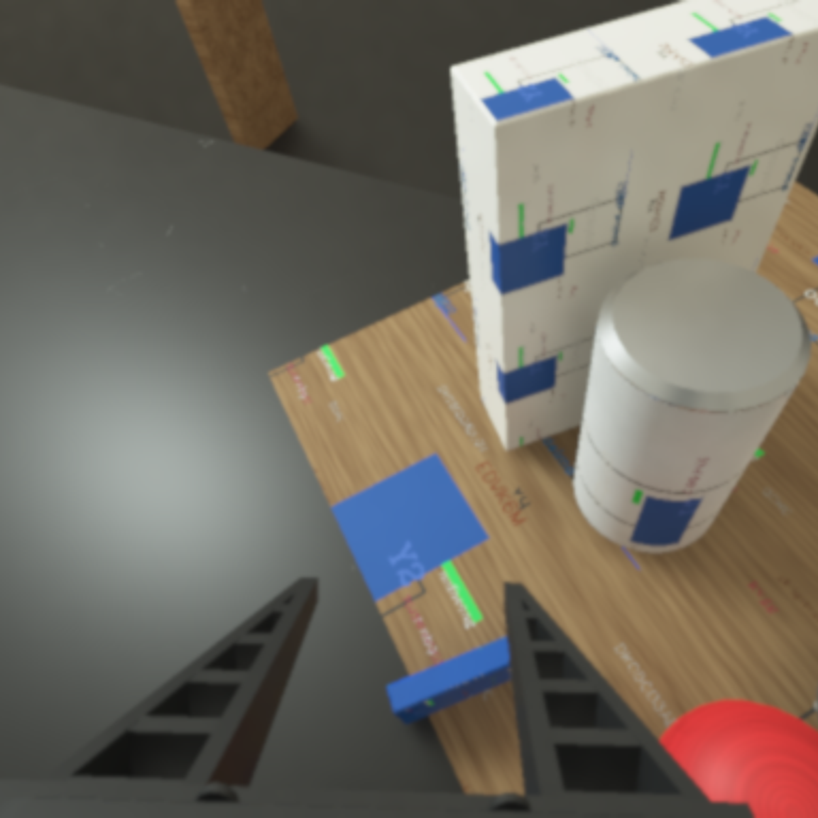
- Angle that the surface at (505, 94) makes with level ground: 0°
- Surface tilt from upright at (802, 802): 82°
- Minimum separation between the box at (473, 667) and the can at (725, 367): 52 millimetres
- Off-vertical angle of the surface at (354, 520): 90°
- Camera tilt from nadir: 36°
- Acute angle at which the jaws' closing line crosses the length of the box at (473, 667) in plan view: 22°
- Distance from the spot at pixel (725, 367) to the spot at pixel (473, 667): 141 millimetres
